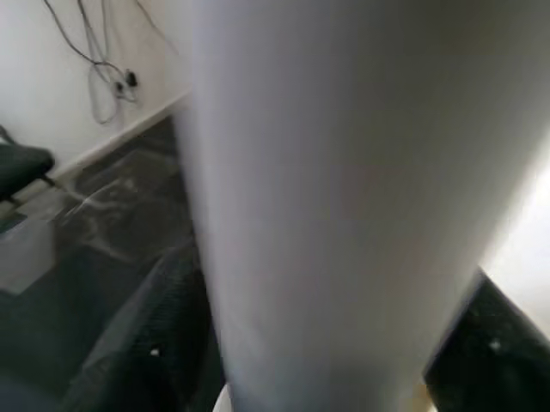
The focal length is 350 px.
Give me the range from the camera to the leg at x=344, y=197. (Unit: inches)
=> It's 2.5 inches away.
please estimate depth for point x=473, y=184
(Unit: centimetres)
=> Approximately 6.6 centimetres.
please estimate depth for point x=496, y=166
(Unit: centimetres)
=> Point x=496, y=166 sits about 6.6 centimetres away.
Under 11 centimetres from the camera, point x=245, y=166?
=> Yes
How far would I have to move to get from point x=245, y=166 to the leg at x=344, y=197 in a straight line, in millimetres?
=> Best guess: 19 millimetres.
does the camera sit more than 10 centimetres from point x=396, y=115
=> No
